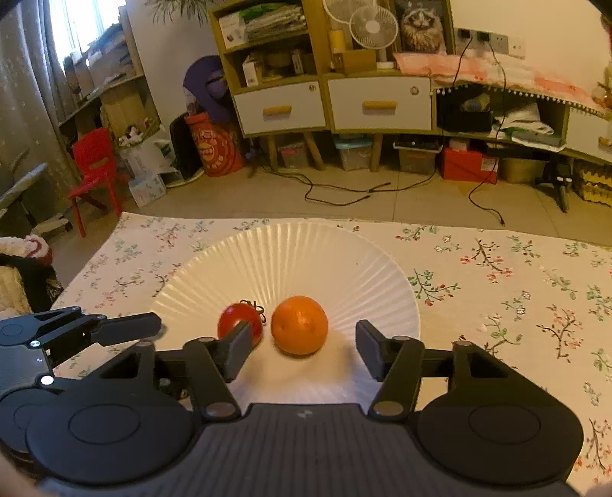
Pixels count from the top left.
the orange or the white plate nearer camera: The orange
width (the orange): 3.9 cm
